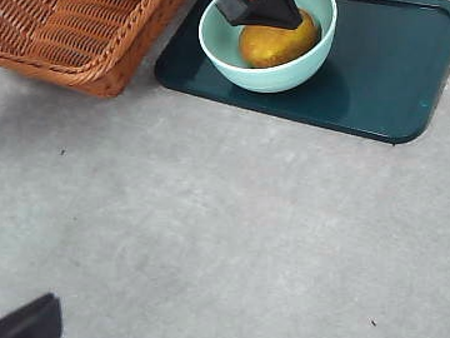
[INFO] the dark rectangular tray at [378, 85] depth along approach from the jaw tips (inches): 15.1
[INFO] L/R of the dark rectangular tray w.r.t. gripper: right
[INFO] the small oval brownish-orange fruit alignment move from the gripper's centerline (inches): left 0.1, up 0.0
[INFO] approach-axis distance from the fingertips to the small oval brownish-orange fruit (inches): 15.3
